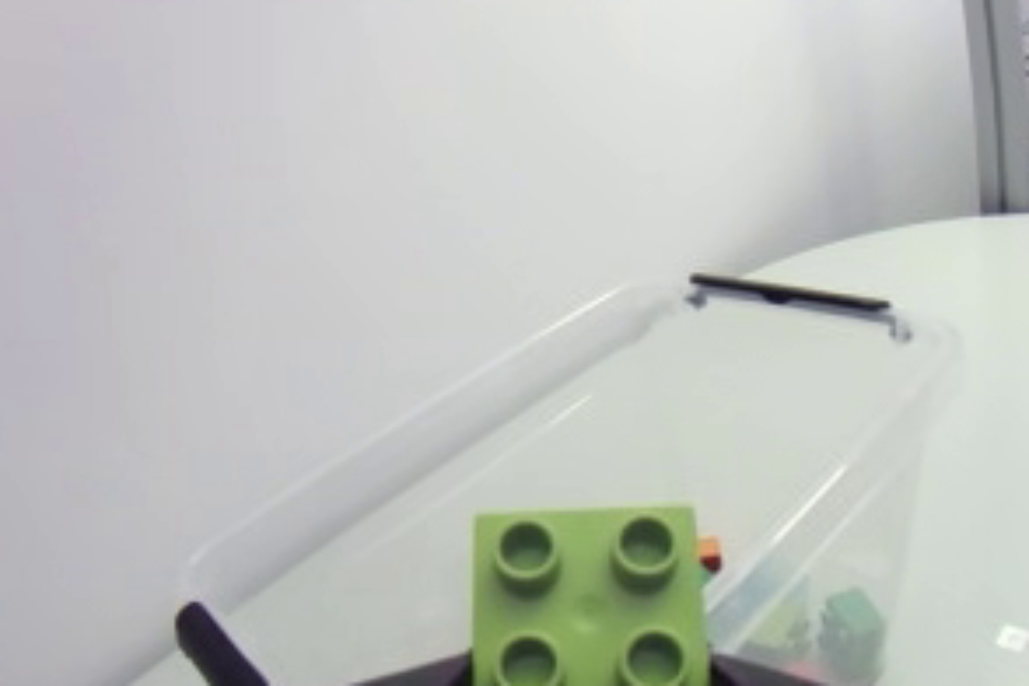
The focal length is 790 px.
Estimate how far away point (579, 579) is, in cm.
10.4
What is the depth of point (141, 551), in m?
0.50
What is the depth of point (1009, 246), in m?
0.78
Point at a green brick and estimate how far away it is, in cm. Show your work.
Pixel: (593, 621)
Edge pixels: (471, 628), (706, 622)
Size in the image = sqrt((706 - 471)**2 + (628 - 622)**2) = 235 px
Physical size ~ 3.1 cm
Distance from the camera = focal length * physical size / size in the image = 790 * 3.1 / 235 = 10.4 cm
